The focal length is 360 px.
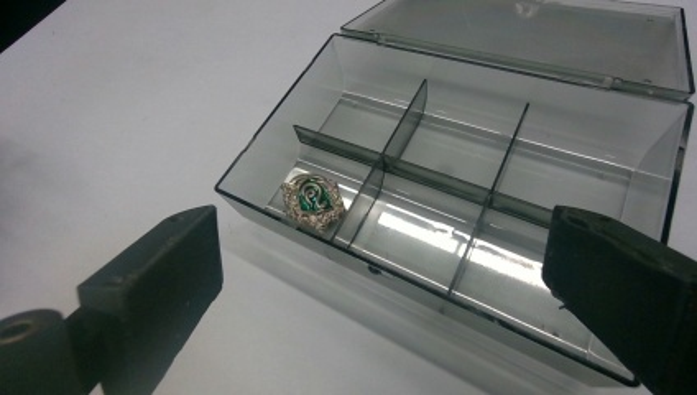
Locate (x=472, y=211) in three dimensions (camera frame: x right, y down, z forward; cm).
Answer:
(6.6, 0.8, 19.0)

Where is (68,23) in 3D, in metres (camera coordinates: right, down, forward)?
(-0.306, -0.189, 0.389)

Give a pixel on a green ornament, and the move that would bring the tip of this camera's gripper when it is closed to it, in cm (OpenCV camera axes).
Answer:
[313, 199], offset (-2.8, -0.5, 8.9)

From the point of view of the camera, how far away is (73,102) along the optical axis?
0.315 meters

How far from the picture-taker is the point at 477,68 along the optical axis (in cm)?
19.4

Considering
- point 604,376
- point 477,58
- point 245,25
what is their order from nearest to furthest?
point 604,376 < point 477,58 < point 245,25

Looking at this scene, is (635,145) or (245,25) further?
(245,25)

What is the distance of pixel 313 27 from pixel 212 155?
14.1 centimetres

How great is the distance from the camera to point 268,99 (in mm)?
268

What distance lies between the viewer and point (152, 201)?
0.241m

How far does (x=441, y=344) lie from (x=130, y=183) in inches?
9.07

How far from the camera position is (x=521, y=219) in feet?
0.594

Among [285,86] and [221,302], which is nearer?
[221,302]

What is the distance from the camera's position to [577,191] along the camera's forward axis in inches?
7.35

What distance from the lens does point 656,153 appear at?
164mm

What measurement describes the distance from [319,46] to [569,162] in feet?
0.654

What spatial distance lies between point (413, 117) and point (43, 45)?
0.410 meters

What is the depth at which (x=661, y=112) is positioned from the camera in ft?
0.523
